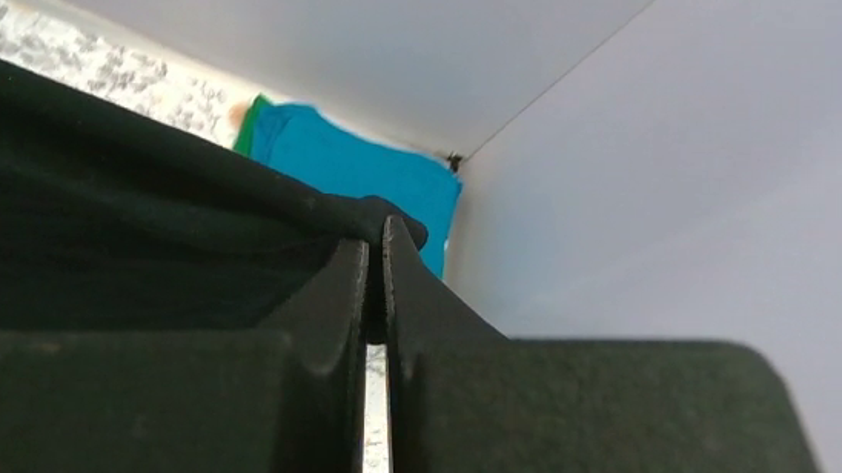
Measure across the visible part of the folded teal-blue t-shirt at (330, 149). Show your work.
Actual size: about 24.2 cm
Opposite edges: (266, 109), (449, 225)
Size in pixels = sqrt((449 - 266)^2 + (225 - 109)^2) = 217 px
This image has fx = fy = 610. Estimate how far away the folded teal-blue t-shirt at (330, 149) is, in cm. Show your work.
Depth = focal length * actual size / size in pixels = 610 * 24.2 / 217 = 68.0 cm
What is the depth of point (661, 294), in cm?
43.7
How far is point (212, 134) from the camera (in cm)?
65.5
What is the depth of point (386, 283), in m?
0.103
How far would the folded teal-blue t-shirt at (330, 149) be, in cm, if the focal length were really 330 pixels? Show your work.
Depth = focal length * actual size / size in pixels = 330 * 24.2 / 217 = 36.8 cm
